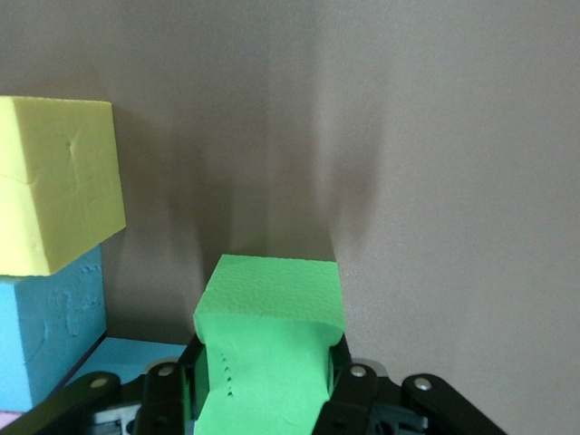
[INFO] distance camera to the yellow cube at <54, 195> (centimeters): 12.7
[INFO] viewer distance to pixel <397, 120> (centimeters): 16.3
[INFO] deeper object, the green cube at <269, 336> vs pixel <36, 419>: green cube at <269, 336>
